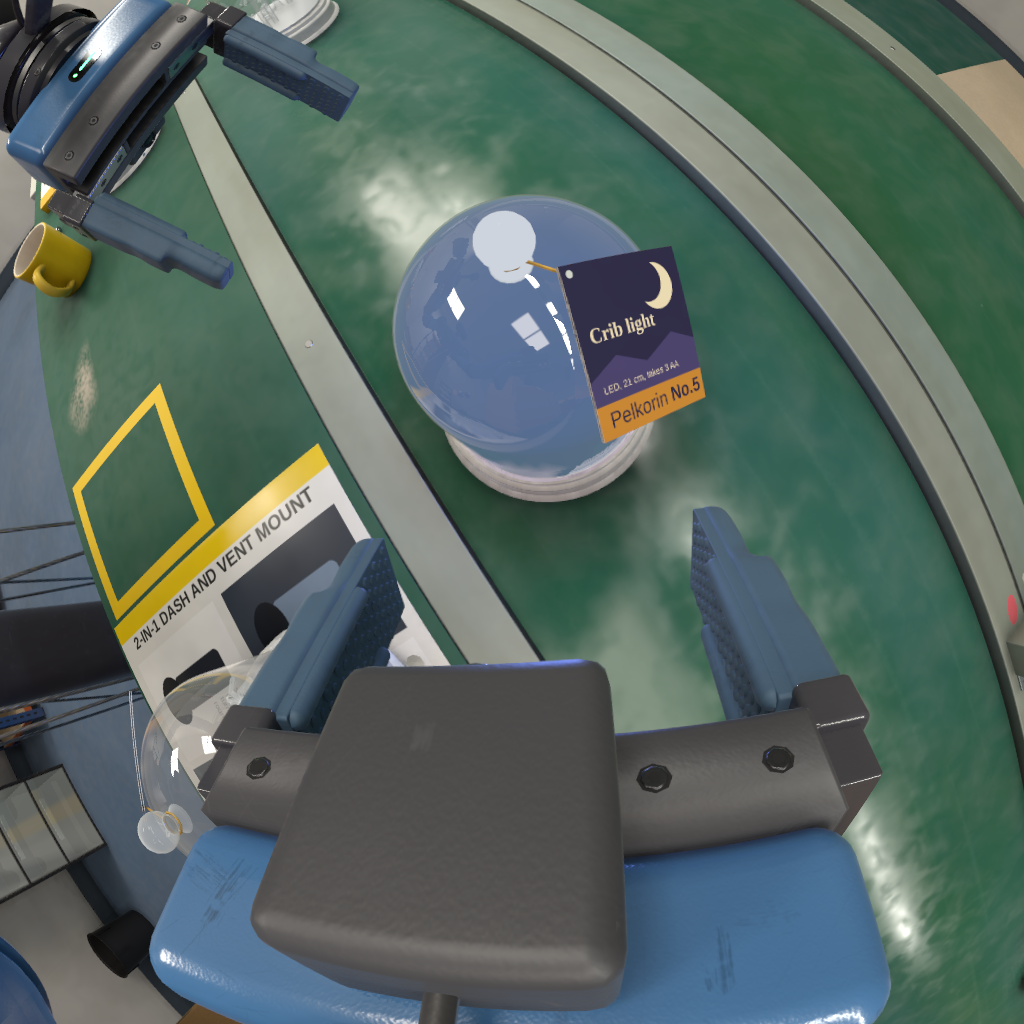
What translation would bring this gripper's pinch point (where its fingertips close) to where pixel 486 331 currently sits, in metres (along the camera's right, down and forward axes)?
(-0.019, -0.087, 0.035)

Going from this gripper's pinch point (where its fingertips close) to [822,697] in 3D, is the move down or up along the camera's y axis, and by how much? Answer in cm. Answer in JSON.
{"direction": "down", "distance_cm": 1.7}

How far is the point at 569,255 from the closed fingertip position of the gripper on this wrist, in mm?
124

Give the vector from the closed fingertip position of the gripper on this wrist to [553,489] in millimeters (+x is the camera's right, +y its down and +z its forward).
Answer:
(20, -31, 188)

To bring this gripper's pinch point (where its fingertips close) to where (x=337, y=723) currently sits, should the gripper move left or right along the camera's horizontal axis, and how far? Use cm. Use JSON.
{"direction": "left", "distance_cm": 2.7}

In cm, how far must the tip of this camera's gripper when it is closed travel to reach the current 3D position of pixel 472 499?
22.8

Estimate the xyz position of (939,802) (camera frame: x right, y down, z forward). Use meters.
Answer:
(0.407, 0.276, 0.305)

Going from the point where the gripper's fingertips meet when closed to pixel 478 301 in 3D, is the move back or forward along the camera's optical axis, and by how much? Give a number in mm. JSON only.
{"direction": "forward", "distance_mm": 33}

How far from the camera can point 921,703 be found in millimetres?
318

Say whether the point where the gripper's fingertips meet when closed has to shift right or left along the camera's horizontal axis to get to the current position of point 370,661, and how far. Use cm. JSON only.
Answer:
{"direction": "left", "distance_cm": 4.8}

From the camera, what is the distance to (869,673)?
0.328 meters

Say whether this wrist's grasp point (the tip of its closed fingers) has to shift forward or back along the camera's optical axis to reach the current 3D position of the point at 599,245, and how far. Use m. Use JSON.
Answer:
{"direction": "forward", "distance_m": 0.035}

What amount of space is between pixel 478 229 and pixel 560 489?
0.207 meters

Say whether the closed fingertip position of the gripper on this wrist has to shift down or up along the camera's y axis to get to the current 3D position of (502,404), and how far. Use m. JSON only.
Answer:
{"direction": "up", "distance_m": 0.060}

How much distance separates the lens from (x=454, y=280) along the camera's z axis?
0.193 m

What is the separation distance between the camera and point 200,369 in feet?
1.379

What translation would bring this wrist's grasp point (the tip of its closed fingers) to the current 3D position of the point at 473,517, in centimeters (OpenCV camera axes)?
(-3.7, -1.1, 22.2)

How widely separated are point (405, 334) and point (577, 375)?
0.080 m

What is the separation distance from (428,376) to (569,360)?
6.2 cm

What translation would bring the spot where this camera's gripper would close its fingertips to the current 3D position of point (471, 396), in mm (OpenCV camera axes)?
(-26, -64, 52)
